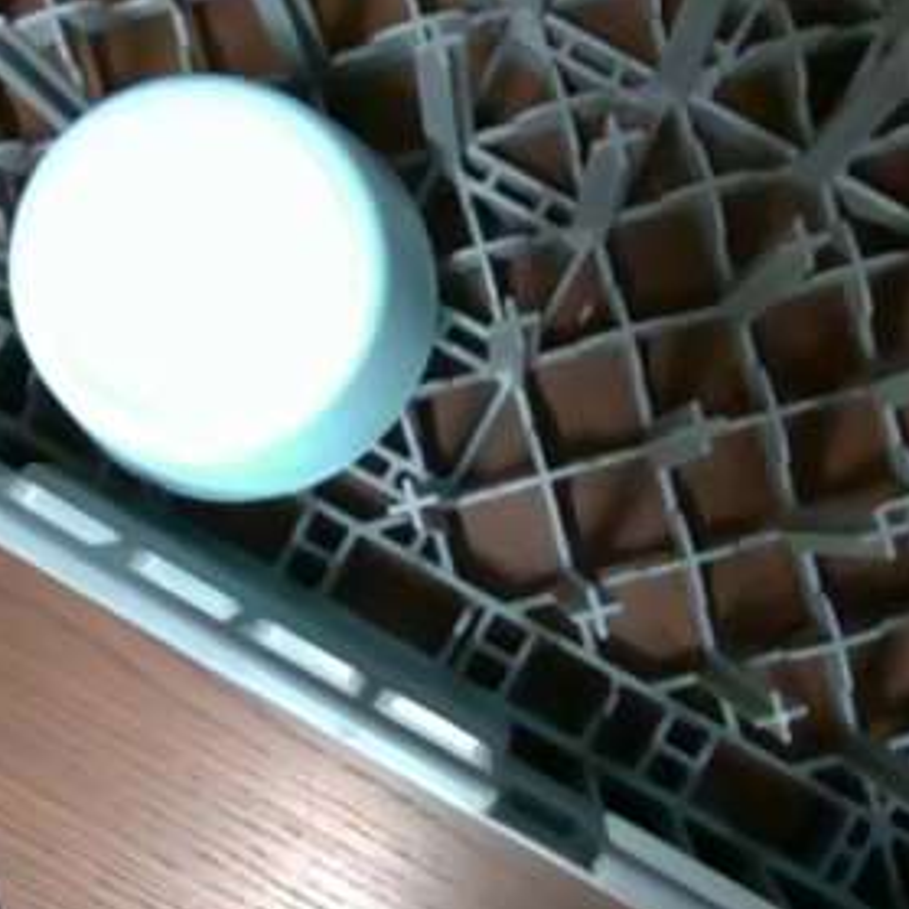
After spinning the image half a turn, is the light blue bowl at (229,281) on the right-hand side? yes
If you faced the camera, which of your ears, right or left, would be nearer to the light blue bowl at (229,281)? right
